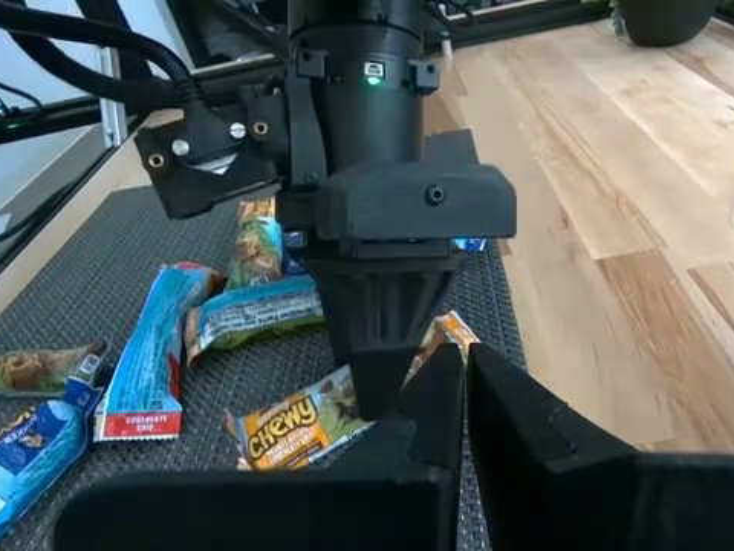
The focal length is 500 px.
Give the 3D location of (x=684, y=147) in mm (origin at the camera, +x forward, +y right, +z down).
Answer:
(350, 235, -95)

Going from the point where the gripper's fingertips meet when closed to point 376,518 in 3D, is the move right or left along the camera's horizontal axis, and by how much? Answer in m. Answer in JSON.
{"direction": "left", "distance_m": 0.019}

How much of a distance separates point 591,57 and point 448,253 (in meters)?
0.476

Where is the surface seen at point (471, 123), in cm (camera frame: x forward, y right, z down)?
(45.8, 9.8, -14.1)

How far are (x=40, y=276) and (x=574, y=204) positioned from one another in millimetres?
398

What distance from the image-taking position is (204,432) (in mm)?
244

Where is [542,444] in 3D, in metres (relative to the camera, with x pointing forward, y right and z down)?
(0.061, 0.022, 0.021)

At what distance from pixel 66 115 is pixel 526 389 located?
0.765 meters

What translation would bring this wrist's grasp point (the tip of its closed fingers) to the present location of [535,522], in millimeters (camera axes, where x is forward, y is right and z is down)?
(-49, 1, 11)

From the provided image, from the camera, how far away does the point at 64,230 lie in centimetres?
45.9

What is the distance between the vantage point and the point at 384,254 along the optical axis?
17.4cm

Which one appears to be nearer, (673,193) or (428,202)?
(428,202)

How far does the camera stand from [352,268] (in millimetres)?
180

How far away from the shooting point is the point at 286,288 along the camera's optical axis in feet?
0.939

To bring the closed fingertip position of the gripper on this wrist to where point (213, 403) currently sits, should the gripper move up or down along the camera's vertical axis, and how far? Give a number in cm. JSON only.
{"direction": "down", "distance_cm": 4.5}

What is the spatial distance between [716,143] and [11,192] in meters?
2.621

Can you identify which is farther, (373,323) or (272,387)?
(272,387)

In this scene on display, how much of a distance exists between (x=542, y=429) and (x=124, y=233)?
0.430 meters

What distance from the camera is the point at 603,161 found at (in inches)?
14.14

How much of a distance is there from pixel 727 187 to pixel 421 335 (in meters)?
0.249

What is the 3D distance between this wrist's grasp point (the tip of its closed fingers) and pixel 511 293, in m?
0.175

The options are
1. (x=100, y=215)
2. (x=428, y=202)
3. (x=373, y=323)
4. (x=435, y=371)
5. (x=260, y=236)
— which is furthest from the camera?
(x=100, y=215)

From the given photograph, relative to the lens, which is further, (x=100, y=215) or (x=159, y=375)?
(x=100, y=215)

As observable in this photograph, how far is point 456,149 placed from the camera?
427mm

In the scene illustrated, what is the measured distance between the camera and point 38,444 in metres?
0.240

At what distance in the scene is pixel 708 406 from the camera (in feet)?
0.634

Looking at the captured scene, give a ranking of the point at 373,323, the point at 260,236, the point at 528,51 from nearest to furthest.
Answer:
the point at 373,323 → the point at 260,236 → the point at 528,51
